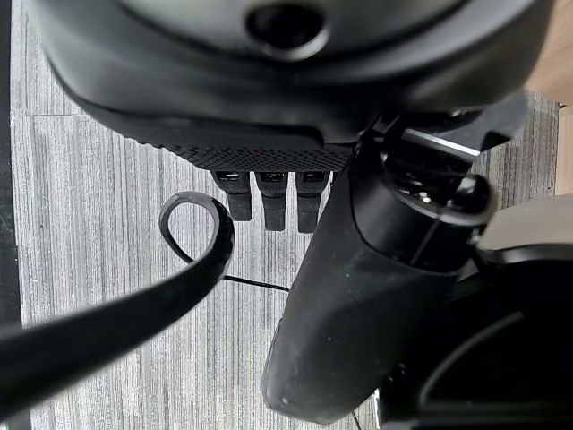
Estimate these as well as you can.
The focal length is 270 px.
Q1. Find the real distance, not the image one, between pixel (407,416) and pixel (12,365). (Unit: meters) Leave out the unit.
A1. 0.093

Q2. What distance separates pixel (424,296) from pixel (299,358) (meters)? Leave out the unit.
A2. 0.044

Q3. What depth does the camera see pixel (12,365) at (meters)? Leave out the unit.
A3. 0.034

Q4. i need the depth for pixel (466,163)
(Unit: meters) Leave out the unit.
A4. 0.062

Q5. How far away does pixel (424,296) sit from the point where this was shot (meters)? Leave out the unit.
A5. 0.067

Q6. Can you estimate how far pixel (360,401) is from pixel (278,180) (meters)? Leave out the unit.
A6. 0.089

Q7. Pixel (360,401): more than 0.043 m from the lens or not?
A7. Yes

